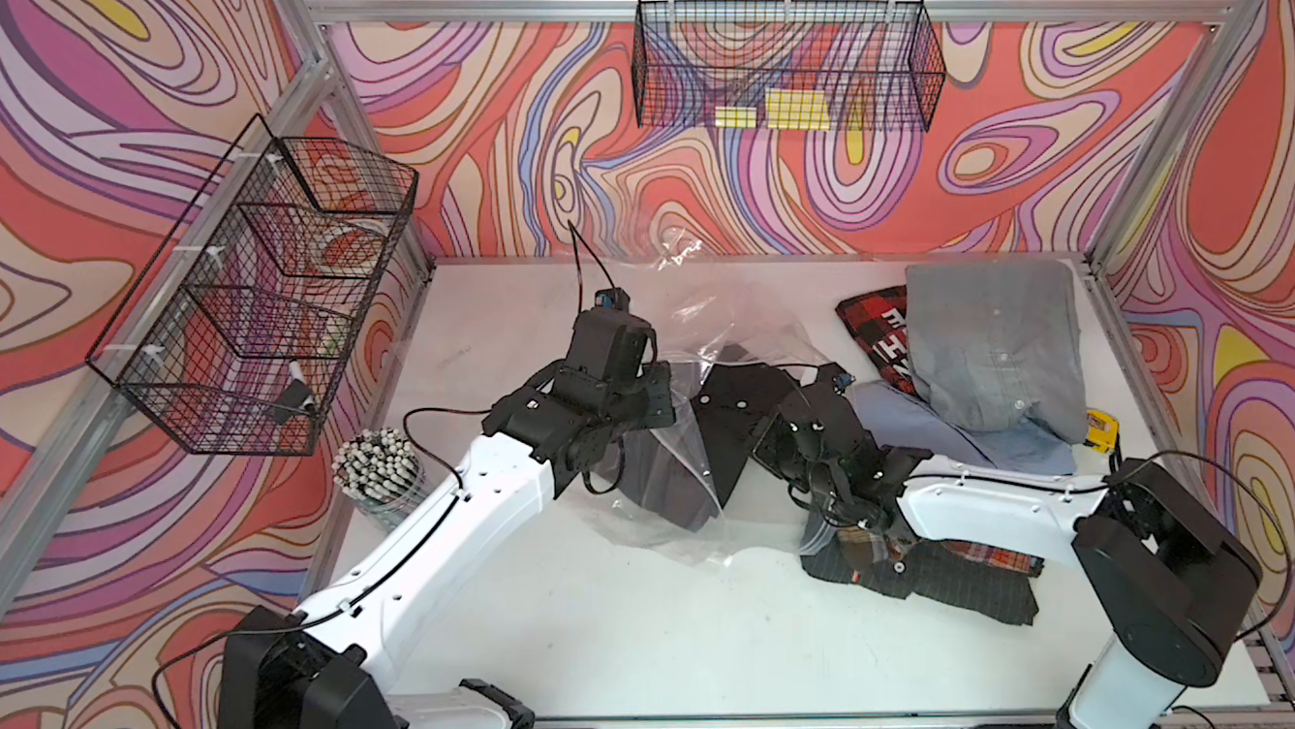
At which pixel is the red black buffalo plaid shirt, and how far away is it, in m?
(878, 322), 1.088 m
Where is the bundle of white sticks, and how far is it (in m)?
(381, 464), 0.769 m
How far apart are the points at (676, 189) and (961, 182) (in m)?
0.465
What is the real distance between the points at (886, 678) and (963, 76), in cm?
80.8
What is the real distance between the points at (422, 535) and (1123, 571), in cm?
45.9
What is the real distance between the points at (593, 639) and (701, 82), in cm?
76.7
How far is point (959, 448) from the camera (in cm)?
89.5
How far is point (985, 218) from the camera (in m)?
1.220
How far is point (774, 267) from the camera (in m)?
1.258
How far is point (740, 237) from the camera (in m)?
1.247
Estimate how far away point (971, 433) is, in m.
0.931
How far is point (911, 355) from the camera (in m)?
1.014
